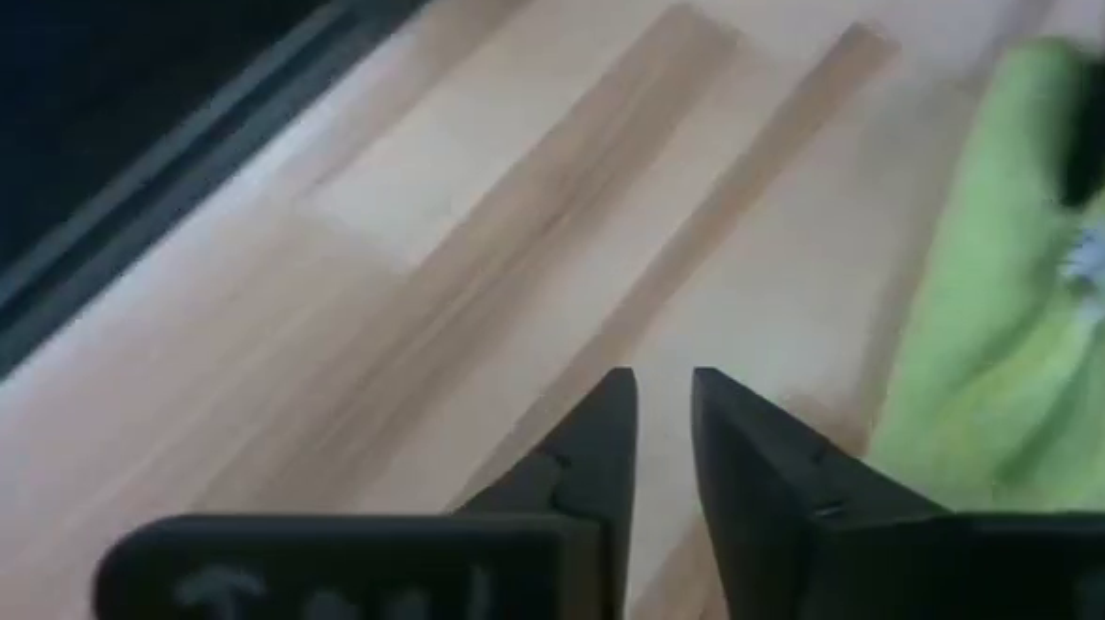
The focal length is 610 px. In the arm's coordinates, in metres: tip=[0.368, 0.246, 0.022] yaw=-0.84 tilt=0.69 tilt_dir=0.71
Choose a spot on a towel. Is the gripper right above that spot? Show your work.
Towel: pixel (1017, 320)
Going straight down, the gripper lands at: (647, 413)
Gap right in the image ~ 0.088 m
Gap up in the image ~ 0.022 m
Image right, in the arm's axes = (cos(yaw), sin(yaw)) = (cos(-0.84), sin(-0.84)) = (0.667, -0.745)
Image up, in the arm's axes = (-sin(yaw), cos(yaw)) = (0.745, 0.667)
Move = gap right * image right + gap up * image up = 0.088 * (0.667, -0.745) + 0.022 * (0.745, 0.667) = (0.075, -0.051) m
Target = tip + move = (0.368, 0.246) + (0.075, -0.051) = (0.443, 0.195) m
Distance to move = sqrt(0.075**2 + (-0.051)**2) = 0.091 m
Lined up (within 0.02 m)? 0.091 >= 0.02, so no
